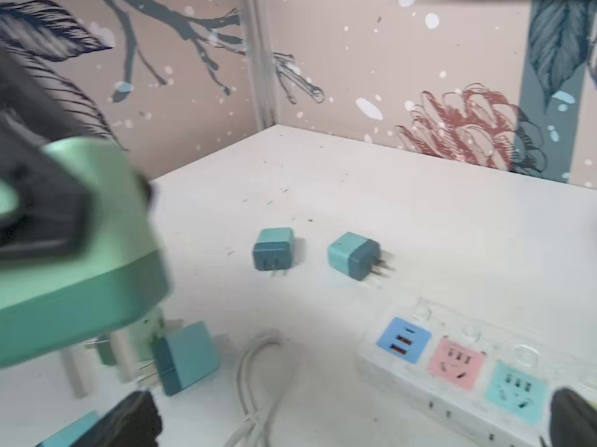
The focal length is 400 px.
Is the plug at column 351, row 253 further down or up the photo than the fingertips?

up

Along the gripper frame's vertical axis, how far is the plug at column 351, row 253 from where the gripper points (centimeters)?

16.3 cm down

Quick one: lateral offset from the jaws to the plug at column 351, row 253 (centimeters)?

0.4 cm to the right

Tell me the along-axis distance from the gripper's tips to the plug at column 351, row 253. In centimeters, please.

27.9 cm

